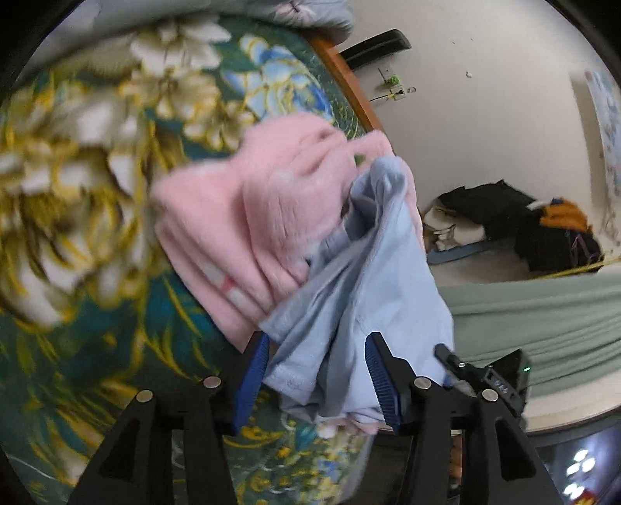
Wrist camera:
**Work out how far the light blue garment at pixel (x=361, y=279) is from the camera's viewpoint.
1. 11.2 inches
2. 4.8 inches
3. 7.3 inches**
2. 4.8 inches

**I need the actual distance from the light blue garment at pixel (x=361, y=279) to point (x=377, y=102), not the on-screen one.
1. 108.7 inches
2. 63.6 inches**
2. 63.6 inches

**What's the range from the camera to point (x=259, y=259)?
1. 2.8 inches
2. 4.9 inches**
2. 4.9 inches

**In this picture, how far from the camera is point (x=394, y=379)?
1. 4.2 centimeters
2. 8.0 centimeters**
2. 8.0 centimeters

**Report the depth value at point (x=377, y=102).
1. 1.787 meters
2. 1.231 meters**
2. 1.231 meters

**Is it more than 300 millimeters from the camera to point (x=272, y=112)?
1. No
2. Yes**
1. No

